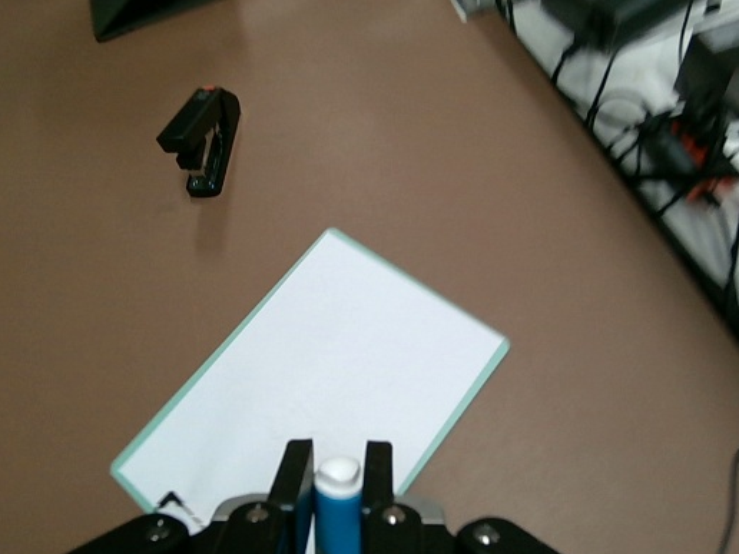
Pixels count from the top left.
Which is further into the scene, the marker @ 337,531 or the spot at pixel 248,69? Between the marker @ 337,531 and the spot at pixel 248,69, the more distant from the lens is the spot at pixel 248,69.
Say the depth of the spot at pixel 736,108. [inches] The spot at pixel 736,108 lies at roughly 19.8 inches from the camera.
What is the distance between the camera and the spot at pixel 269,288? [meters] The spot at pixel 269,288 appears at a camera distance of 0.559 meters.
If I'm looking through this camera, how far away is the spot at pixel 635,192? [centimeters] In camera coordinates, the spot at pixel 635,192 has a depth of 54.8 centimeters.
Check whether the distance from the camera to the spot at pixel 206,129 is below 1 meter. yes
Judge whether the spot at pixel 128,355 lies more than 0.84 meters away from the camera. no
